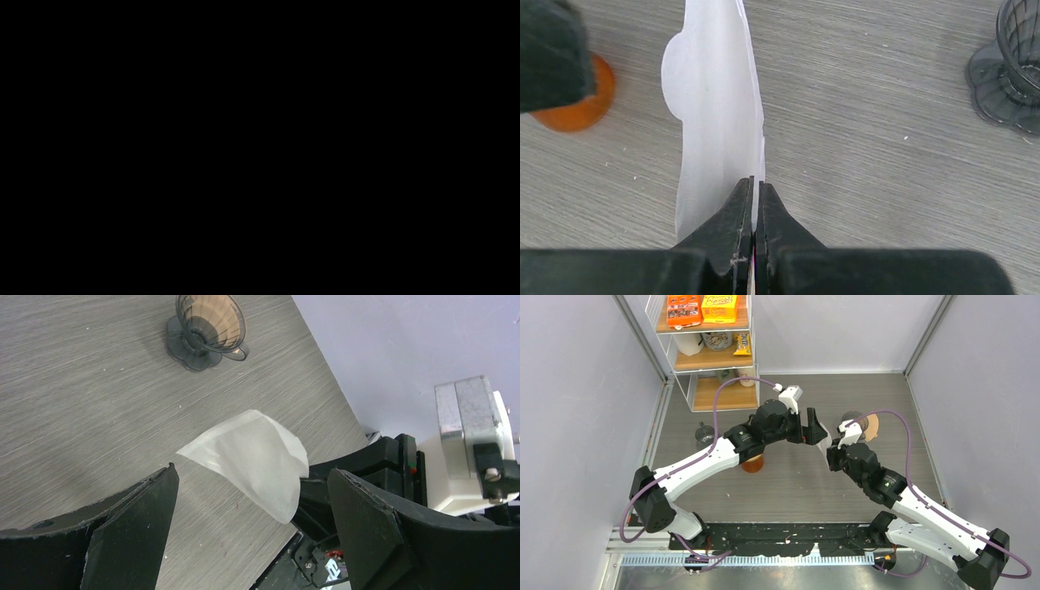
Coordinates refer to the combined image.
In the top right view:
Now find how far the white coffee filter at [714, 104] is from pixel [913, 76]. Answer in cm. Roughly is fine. 27 cm.
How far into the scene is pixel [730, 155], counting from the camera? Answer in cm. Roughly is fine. 13 cm.
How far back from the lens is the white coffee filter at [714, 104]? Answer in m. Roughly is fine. 0.12 m.
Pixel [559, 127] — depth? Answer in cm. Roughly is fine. 37 cm.
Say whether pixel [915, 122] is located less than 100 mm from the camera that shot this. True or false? False.
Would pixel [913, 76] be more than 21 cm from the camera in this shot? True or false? True.
